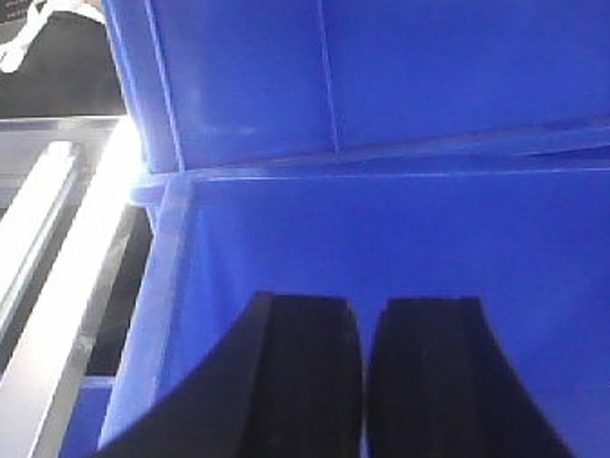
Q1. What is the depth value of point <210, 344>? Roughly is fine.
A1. Depth: 21 inches.

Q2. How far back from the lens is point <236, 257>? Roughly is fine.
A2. That's 22 inches.

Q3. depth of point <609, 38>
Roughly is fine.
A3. 21 inches from the camera.

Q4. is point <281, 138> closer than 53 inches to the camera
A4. Yes.

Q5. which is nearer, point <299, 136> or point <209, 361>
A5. Point <209, 361> is closest.

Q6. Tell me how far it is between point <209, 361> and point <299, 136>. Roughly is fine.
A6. Straight line: 18 inches.

